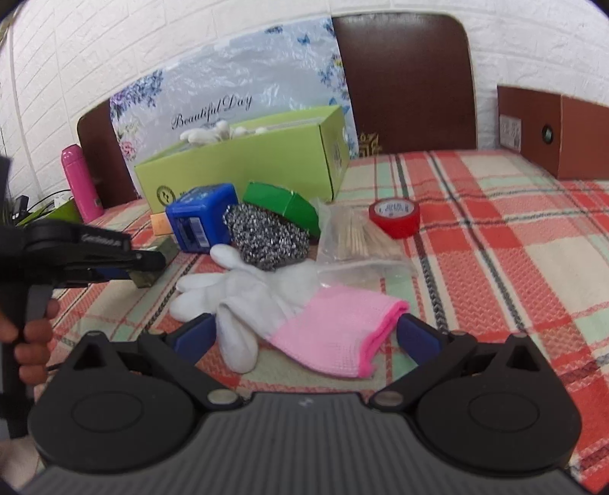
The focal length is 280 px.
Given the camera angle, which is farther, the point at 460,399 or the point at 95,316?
the point at 95,316

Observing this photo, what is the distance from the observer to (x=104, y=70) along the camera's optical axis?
0.43 m

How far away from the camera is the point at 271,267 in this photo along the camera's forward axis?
0.21 meters

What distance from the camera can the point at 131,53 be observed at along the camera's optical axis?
0.41 metres

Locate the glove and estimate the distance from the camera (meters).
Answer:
(289,308), 0.169 meters

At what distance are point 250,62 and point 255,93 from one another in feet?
0.19

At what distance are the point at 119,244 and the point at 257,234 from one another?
0.337ft

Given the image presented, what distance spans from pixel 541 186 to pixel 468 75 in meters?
0.22

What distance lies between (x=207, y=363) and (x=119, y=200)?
61.2 cm

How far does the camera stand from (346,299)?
17.3cm

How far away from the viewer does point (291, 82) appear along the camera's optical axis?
397mm

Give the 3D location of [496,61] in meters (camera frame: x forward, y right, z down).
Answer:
(0.323, 0.328, -0.318)

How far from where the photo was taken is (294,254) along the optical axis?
0.21 meters

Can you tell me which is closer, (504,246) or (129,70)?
(504,246)

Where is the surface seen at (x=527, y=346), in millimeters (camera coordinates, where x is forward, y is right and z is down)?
(66, 72, 33)

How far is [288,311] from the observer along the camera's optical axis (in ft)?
0.55

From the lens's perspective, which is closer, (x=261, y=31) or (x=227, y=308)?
(x=227, y=308)

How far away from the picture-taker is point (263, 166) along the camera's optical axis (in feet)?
0.97
